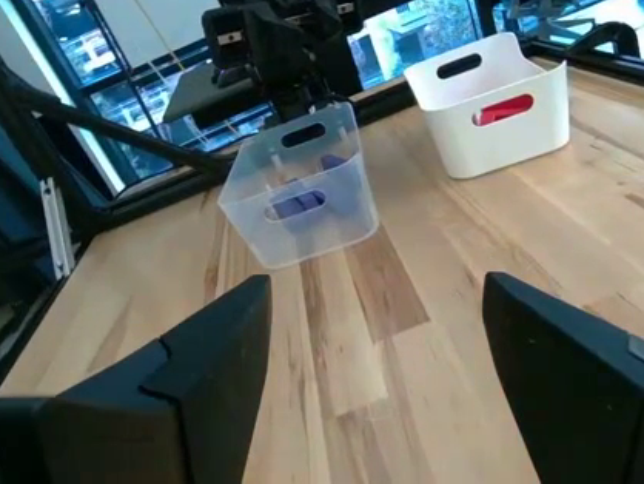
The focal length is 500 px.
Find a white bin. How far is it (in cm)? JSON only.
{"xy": [492, 99], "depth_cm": 45.6}
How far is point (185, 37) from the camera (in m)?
3.106
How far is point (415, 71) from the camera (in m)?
0.627
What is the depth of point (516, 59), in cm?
59.8
